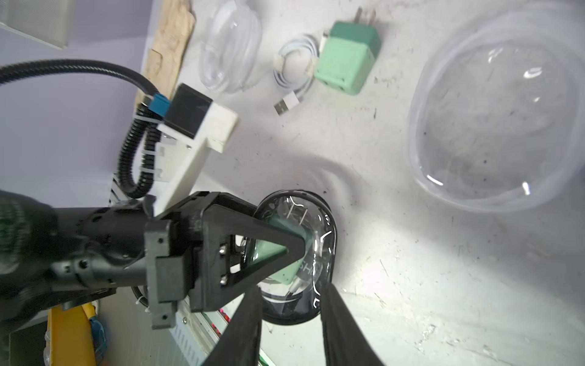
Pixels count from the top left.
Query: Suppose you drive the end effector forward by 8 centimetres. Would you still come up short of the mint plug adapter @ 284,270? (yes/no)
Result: No
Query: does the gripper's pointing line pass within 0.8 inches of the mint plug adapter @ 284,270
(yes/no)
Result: No
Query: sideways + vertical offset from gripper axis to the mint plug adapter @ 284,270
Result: Left 0.5 centimetres; down 5.3 centimetres
